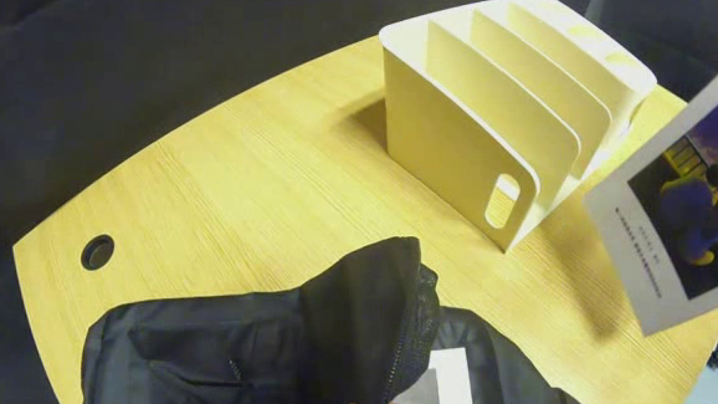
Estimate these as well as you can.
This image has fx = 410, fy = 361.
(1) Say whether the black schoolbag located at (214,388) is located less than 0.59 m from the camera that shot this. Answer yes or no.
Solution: Yes
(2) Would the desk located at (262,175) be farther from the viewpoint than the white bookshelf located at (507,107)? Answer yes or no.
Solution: Yes
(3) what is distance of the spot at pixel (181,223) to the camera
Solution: Approx. 47.8 cm
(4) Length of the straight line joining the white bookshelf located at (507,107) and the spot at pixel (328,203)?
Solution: Approx. 24.8 cm
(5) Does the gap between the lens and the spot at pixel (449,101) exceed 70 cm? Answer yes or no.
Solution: No
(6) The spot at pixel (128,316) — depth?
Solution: Approx. 32.8 cm
